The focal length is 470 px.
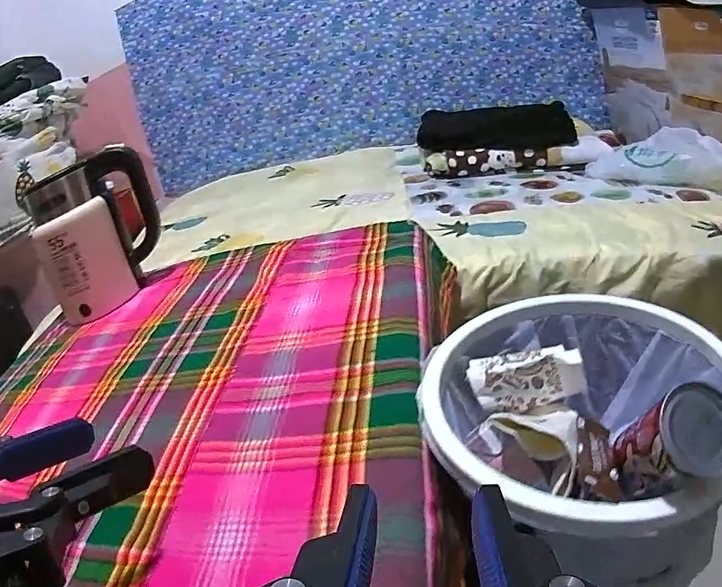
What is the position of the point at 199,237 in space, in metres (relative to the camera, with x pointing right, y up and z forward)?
(-0.395, 0.147, 1.103)

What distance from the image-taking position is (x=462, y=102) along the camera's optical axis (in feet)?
4.792

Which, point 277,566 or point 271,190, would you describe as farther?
point 271,190

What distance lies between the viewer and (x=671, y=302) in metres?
0.629

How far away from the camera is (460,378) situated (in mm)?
350

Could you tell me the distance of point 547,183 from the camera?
1028 mm

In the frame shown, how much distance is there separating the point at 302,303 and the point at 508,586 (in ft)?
1.401

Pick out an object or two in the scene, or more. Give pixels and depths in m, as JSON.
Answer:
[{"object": "trash bin", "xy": [590, 511], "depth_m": 0.192}, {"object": "red can", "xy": [681, 434], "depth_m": 0.177}]

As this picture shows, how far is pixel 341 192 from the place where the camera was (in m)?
1.234

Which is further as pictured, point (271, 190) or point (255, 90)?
point (255, 90)

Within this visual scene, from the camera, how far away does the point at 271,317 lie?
46.9cm

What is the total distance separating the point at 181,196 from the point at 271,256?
1148 mm

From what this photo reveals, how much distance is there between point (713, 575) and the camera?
0.504 metres

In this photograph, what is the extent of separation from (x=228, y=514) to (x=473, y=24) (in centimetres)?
155.0

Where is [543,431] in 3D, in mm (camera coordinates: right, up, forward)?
(103, -76, 242)

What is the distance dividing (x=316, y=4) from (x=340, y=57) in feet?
0.700

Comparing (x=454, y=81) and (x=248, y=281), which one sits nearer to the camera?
(x=248, y=281)

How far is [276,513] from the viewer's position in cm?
24.5
